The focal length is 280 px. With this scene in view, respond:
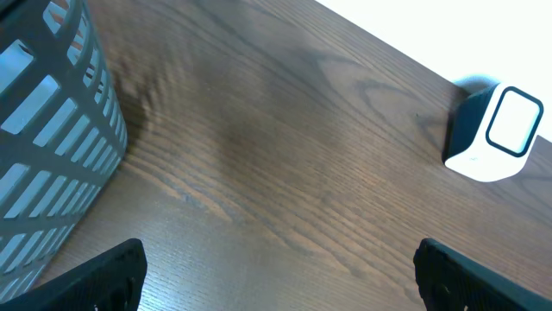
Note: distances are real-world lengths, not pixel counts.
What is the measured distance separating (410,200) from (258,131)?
0.773 feet

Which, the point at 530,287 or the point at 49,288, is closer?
the point at 49,288

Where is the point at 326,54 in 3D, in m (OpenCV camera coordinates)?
(0.072, -0.151, 0.415)

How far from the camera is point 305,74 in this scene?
398mm

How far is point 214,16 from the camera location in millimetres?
382

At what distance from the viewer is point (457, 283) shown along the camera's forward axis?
7.0 cm

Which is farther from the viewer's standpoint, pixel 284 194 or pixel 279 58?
pixel 279 58

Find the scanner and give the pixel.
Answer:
(495, 134)

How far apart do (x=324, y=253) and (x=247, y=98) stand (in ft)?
0.717

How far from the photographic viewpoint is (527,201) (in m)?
0.451

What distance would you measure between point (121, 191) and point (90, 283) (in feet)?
0.856

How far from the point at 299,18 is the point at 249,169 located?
24.4cm

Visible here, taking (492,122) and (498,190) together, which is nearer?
(492,122)

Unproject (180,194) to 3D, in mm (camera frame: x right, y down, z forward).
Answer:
(-111, 44, 317)

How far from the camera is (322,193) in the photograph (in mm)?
362

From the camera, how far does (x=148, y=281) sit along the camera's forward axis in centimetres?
29.0

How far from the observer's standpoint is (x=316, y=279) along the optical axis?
335 mm

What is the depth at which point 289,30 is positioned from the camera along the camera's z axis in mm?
408
